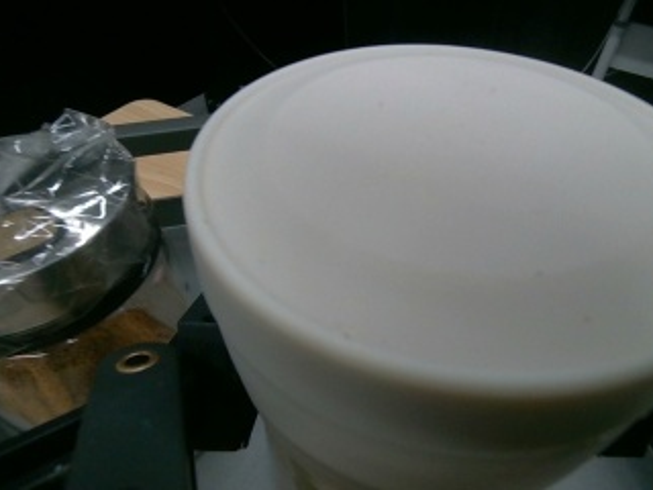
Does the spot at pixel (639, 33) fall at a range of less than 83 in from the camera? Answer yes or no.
Yes
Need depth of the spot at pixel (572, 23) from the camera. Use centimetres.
About 160.1 cm
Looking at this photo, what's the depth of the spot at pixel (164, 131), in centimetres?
About 23.9 cm
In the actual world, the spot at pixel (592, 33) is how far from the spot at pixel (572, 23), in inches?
About 4.3 in
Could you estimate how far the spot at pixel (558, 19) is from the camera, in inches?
About 62.5 in
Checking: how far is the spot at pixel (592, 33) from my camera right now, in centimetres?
About 163.3 cm
